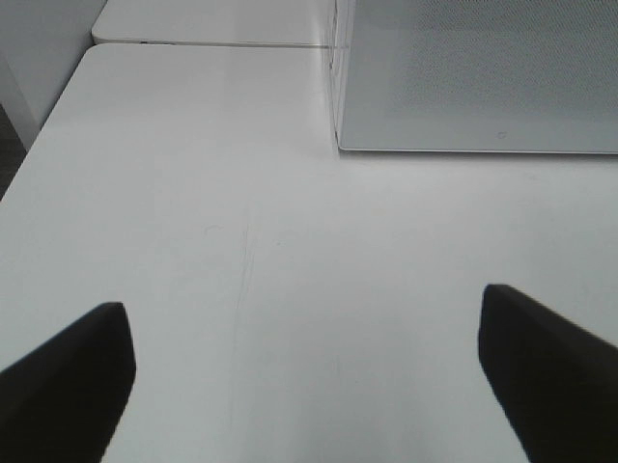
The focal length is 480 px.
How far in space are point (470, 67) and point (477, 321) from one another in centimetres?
23.3

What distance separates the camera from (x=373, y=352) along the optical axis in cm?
38.2

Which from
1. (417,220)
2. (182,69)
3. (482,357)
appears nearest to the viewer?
(482,357)

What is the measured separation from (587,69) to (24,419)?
51.6 cm

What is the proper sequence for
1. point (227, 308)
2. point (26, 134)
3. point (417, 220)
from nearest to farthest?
point (227, 308) → point (417, 220) → point (26, 134)

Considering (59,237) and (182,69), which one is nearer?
(59,237)

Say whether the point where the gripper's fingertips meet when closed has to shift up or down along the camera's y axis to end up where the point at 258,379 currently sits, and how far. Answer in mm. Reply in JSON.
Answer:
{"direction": "down", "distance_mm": 98}

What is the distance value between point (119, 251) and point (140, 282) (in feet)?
0.14

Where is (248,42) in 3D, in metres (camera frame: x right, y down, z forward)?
(-0.086, -0.247, 0.705)

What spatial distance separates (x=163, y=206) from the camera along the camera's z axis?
1.587 feet

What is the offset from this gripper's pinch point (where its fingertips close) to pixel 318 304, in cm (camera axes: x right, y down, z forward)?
(1.0, 4.9, 29.0)

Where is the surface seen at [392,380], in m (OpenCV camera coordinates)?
(0.065, 0.131, 0.367)

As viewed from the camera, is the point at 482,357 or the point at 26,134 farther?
the point at 26,134

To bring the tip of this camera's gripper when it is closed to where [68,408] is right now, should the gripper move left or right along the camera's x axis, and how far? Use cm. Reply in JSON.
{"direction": "left", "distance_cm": 4.5}

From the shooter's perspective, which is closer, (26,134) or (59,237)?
(59,237)

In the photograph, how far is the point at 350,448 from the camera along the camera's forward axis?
0.33 meters

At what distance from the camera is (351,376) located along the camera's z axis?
14.49 inches

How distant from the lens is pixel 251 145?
0.55 m

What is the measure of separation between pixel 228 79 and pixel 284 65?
83 mm

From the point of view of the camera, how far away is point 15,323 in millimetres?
392

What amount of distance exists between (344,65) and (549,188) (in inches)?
10.10

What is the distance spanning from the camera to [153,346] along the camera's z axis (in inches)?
15.01

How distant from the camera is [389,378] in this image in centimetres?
36.8

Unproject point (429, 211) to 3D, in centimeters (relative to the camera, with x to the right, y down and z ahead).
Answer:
(12.4, 0.1, 48.6)

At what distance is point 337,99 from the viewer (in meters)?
0.52

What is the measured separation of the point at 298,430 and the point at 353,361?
0.07 meters

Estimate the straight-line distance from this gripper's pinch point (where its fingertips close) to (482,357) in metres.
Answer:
0.04
